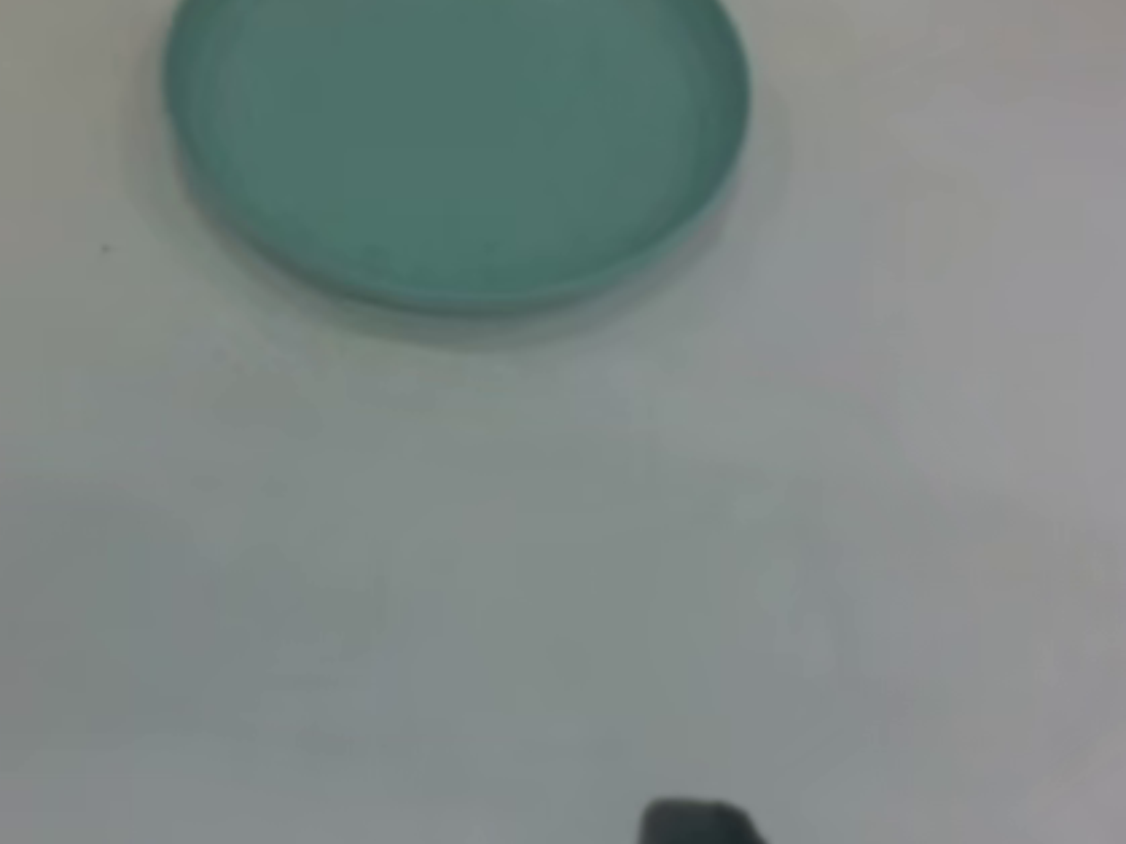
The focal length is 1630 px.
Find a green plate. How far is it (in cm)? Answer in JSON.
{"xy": [460, 95], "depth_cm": 58.2}
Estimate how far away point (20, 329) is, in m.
0.537
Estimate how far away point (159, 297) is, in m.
0.544
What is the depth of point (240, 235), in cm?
55.4
